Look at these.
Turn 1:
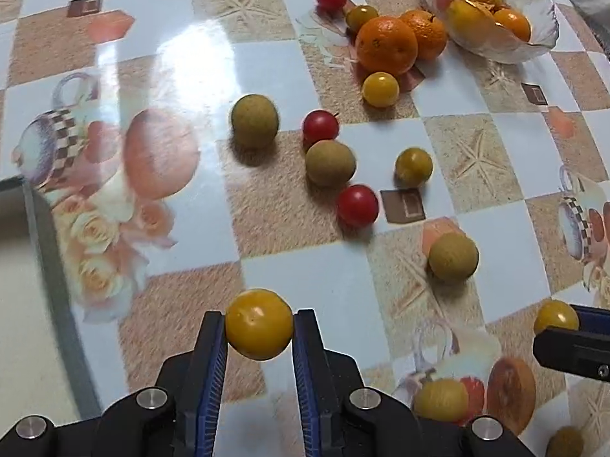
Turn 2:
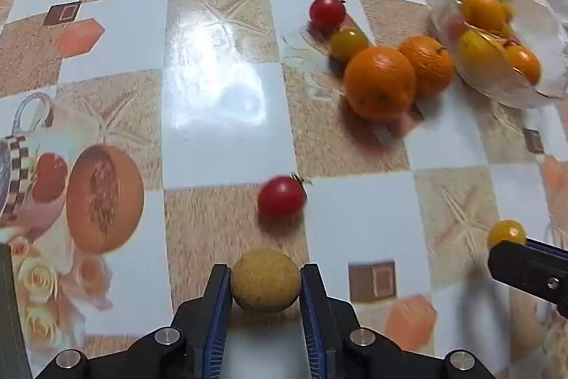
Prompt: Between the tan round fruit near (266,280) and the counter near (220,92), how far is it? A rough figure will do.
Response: Looks like 100 millimetres.

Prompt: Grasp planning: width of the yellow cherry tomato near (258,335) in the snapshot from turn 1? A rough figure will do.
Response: Approximately 20 millimetres.

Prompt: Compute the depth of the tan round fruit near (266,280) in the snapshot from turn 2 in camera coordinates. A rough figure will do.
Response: Estimated at 107 millimetres.

